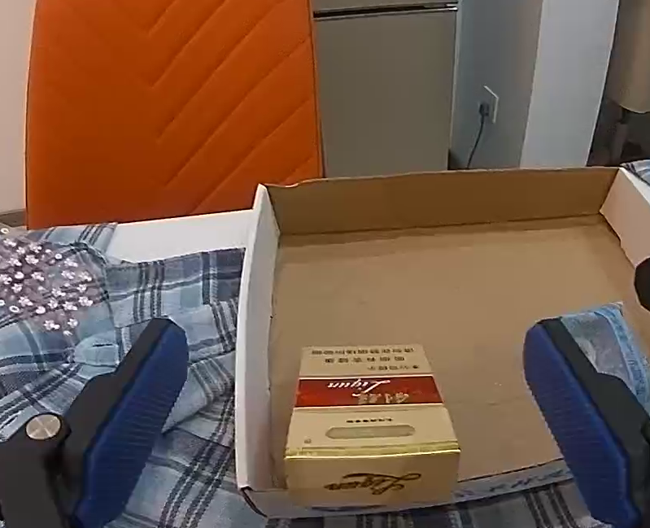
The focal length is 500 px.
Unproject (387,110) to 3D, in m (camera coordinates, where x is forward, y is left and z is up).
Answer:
(1.004, -0.130, 0.319)

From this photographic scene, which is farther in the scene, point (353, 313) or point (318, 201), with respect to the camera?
point (318, 201)

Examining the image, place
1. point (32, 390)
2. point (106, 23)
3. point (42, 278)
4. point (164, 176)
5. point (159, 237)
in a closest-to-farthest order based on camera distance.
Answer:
point (32, 390)
point (42, 278)
point (159, 237)
point (106, 23)
point (164, 176)

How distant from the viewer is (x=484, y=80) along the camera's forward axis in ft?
4.416

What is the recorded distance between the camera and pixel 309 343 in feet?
0.852

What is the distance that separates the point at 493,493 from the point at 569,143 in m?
1.281

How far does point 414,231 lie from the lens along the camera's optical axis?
0.315m

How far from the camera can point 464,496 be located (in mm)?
182

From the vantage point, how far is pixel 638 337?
243 millimetres

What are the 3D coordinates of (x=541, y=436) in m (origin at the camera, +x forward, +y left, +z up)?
(0.210, -0.099, -0.084)

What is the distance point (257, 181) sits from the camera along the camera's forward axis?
500mm

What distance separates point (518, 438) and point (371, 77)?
2.836 ft

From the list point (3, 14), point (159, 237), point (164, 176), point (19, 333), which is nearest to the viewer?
point (19, 333)

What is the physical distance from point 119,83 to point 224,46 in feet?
0.438

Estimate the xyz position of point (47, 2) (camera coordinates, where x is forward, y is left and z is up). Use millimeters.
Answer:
(454, 329, 286)

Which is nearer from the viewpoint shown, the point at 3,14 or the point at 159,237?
the point at 159,237

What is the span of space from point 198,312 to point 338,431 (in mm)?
142

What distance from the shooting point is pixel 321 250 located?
1.013ft

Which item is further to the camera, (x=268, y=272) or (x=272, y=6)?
(x=272, y=6)

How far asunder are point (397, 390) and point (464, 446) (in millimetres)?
54

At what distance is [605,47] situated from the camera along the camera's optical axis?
3.432ft

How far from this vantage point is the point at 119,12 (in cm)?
45.0

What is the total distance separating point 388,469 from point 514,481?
6.1 cm
